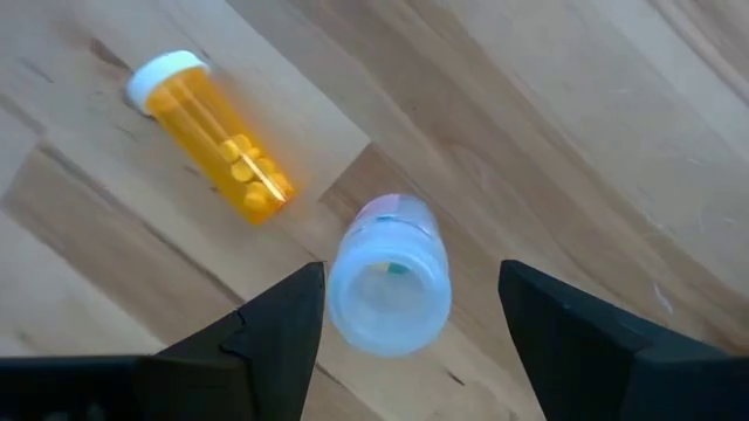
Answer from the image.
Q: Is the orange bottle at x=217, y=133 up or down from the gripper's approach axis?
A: Up.
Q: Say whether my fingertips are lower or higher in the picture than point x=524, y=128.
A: Lower.
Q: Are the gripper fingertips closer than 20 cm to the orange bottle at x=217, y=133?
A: Yes.
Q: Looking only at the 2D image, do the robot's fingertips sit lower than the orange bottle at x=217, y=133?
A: Yes.
